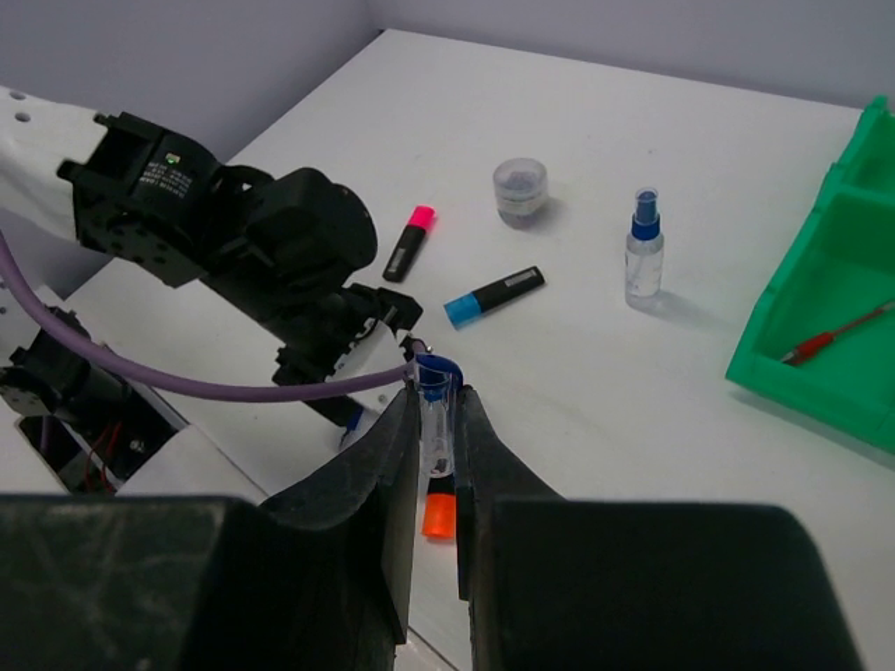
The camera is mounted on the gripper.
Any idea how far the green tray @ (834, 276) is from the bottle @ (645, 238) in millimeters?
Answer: Roughly 187 mm.
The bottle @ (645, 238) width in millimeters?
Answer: Roughly 29 mm.
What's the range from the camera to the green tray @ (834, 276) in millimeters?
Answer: Roughly 484 mm.
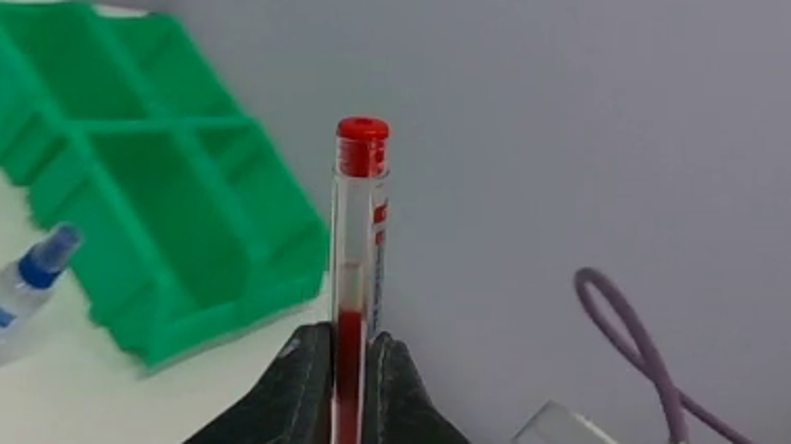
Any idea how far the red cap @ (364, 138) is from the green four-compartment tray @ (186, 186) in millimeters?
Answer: Roughly 579 mm.
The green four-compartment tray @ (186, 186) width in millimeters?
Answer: Roughly 330 mm.
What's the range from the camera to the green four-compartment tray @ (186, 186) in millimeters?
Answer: Roughly 678 mm.
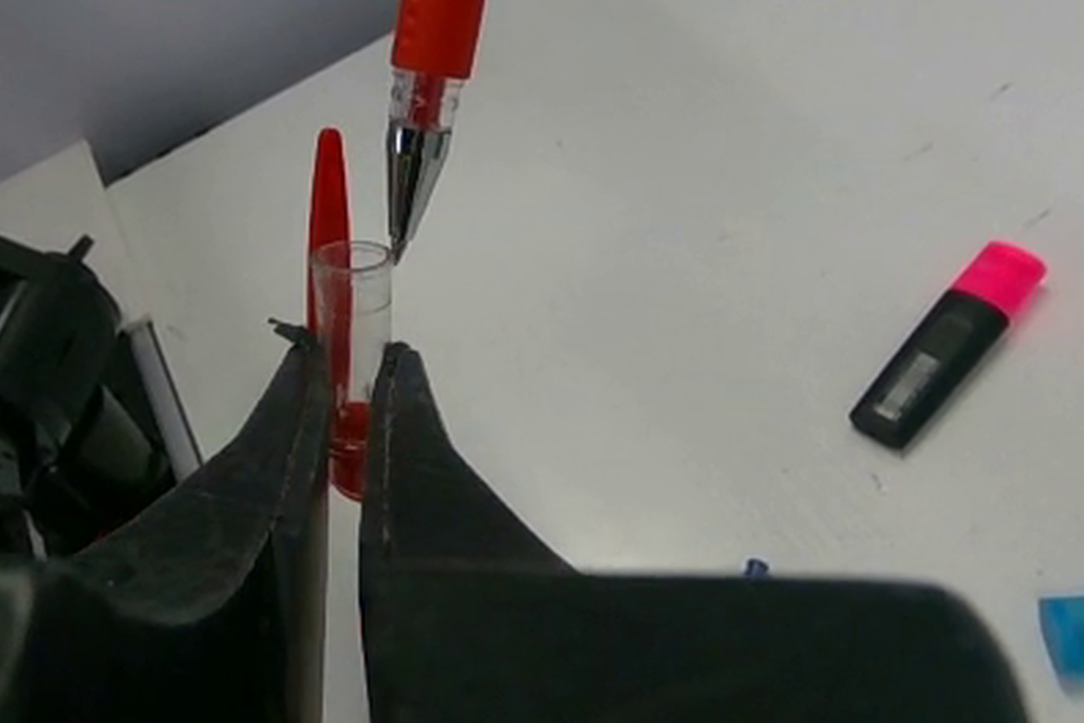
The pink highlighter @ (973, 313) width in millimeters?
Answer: Roughly 26 mm.
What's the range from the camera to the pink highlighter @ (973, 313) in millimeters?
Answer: Roughly 429 mm.
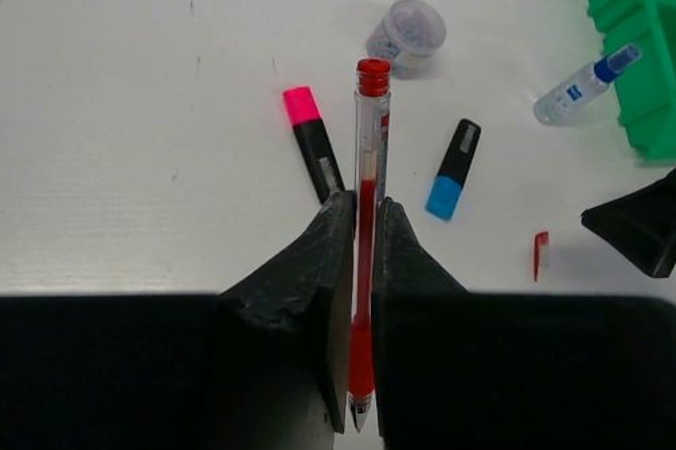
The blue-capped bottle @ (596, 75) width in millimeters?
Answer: Roughly 31 mm.
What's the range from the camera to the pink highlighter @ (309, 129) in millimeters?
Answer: Roughly 443 mm.
